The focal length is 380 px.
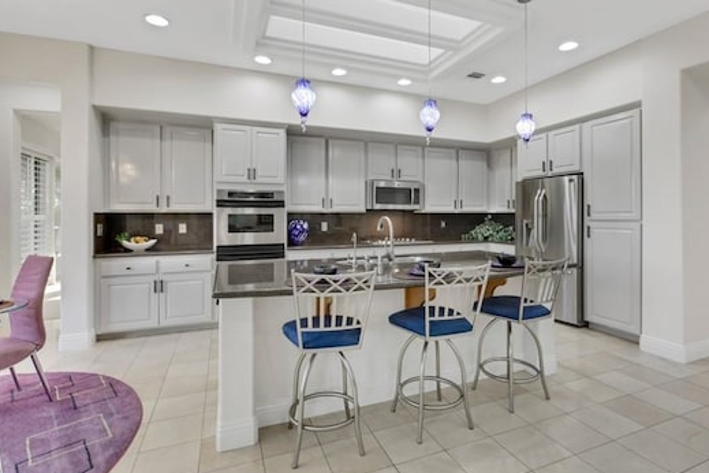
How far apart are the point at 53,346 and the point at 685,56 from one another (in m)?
6.23

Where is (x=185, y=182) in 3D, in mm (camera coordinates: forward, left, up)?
(4437, 1918, 628)

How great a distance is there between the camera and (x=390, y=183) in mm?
5088

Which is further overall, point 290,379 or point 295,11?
point 295,11

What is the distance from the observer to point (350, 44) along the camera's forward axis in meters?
3.67

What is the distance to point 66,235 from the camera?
12.2 feet

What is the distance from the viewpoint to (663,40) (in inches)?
121

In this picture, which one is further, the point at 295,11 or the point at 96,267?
the point at 96,267

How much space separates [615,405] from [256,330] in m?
2.39

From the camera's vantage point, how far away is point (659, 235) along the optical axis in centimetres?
322

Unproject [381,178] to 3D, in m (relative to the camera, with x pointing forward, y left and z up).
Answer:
(5.17, -0.39, 0.81)

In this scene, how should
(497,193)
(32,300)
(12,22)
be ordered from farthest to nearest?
(497,193) → (12,22) → (32,300)

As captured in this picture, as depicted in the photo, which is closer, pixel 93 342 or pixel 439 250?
pixel 93 342

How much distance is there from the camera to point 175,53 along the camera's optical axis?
3769mm

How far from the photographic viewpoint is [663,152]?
3138mm

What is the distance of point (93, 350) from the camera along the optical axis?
12.4 ft

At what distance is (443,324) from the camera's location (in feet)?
7.38

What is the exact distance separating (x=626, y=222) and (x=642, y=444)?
2219 millimetres

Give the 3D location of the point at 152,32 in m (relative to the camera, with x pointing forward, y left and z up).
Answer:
(3.34, 1.76, 1.79)

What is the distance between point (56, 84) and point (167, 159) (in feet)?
3.74

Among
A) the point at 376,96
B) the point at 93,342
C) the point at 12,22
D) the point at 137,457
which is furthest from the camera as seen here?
the point at 376,96

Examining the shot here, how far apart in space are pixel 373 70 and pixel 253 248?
2349mm

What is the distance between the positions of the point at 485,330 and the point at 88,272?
363cm
